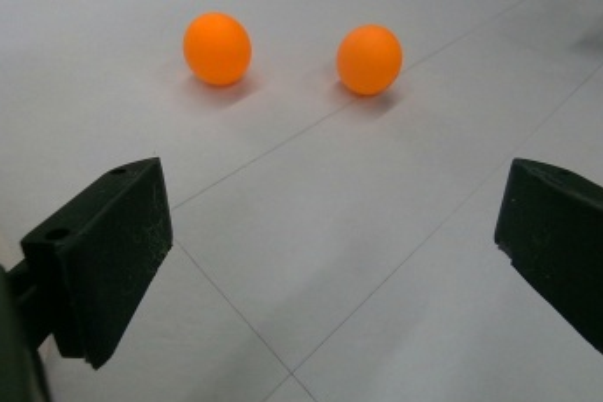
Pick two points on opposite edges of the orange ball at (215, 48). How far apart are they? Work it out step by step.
Physical size ≈ 3.7 cm
Edges: (184, 48), (250, 48)
Size in pixels = 250 - 184 = 66 px
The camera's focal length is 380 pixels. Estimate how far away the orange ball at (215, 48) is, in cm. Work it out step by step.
Distance = focal length * physical size / size in pixels = 380 * 3.7 / 66 = 21.3 cm
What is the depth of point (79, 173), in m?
0.186
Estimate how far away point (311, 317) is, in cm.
15.2
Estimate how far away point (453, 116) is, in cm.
23.8
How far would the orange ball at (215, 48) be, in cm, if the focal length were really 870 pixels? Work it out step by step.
Distance = focal length * physical size / size in pixels = 870 * 3.7 / 66 = 48.8 cm
